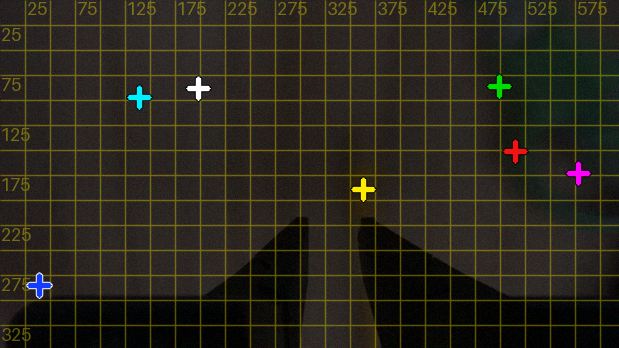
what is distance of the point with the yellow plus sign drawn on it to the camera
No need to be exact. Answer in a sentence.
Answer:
It's about 124 mm away.
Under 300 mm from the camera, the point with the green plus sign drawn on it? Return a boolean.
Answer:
true
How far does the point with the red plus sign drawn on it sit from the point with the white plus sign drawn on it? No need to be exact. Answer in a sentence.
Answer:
They're about 125 mm apart.
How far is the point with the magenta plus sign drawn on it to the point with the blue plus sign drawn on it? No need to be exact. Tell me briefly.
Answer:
Roughly 223 mm in a straight line.
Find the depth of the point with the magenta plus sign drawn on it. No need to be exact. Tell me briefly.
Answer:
Roughly 130 mm from the viewpoint.
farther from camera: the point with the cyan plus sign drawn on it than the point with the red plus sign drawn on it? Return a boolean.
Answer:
false
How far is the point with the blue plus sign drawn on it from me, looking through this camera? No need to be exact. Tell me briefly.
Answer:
Looks like 123 mm.
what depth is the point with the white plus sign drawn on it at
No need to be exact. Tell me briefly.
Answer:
Looks like 107 mm.
